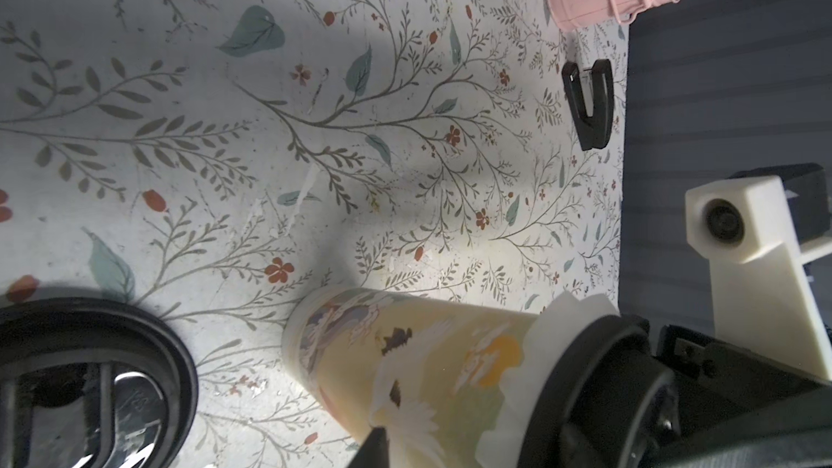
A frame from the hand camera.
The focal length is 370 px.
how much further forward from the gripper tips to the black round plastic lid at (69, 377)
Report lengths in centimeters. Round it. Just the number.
4

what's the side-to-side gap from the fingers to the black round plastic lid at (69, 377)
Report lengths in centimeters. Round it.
left by 14

